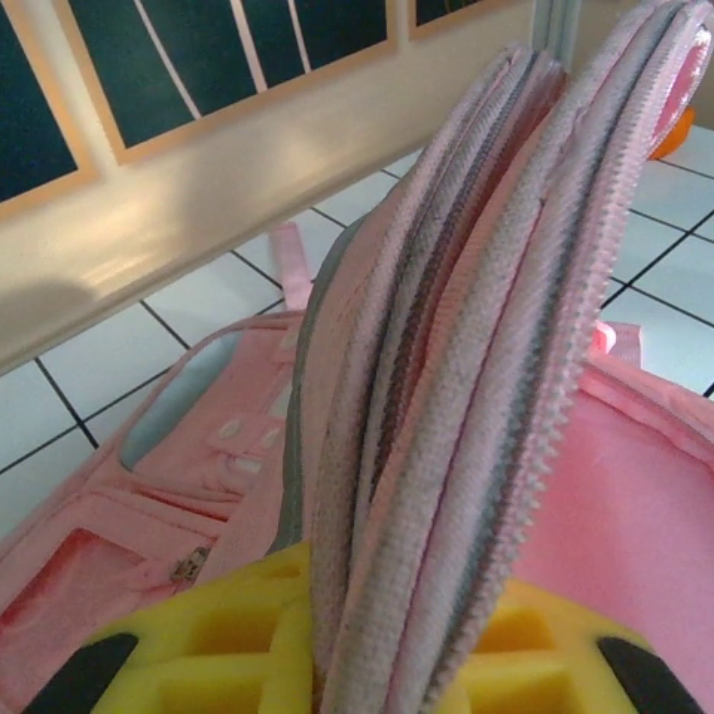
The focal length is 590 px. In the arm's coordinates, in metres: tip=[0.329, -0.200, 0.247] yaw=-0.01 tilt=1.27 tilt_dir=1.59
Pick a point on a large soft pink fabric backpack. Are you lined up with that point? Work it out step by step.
Large soft pink fabric backpack: at (451, 387)
Spot straight below the gripper: (357, 574)
Error right in the picture ≈ 0.013 m
Error up in the picture ≈ -0.006 m (as if seen from straight overhead; perspective puts the point's pixel above the landing spot)
Picture right, in the arm's axes = (cos(yaw), sin(yaw)) = (cos(-0.01), sin(-0.01)) = (1.000, -0.010)
Picture up, in the arm's axes = (-sin(yaw), cos(yaw)) = (0.010, 1.000)
Move = error right * picture right + error up * picture up = 0.013 * (1.000, -0.010) + (-0.006) * (0.010, 1.000) = (0.013, -0.006) m
Goal = tip + move = (0.329, -0.200) + (0.013, -0.006) = (0.342, -0.206) m
Distance to move = sqrt(0.013^2 + (-0.006)^2) = 0.014 m
Lined up (within 0.02 m)? 0.014 < 0.02, so yes
